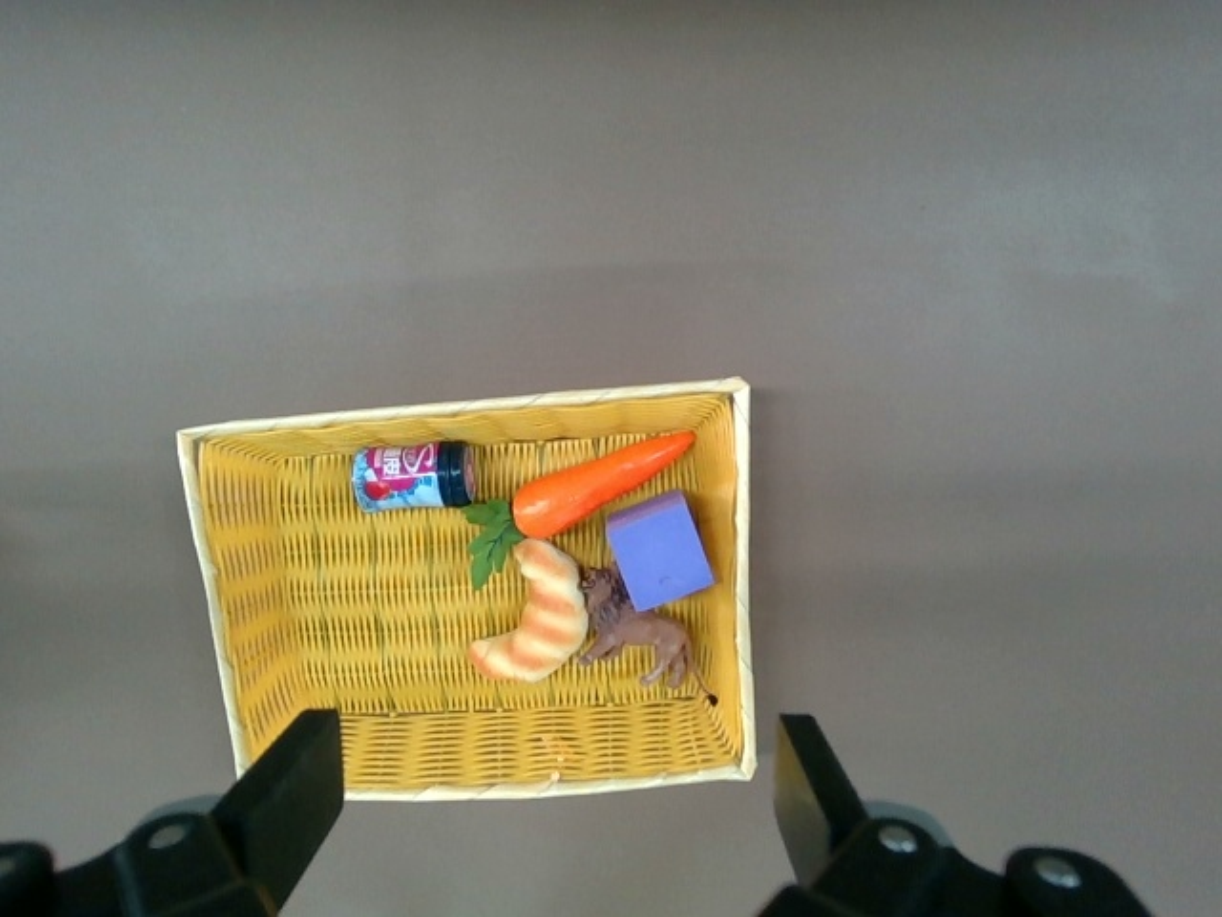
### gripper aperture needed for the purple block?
Maybe 5.6 cm.

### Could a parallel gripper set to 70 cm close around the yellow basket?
yes

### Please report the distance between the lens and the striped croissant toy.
54.6 cm from the camera.

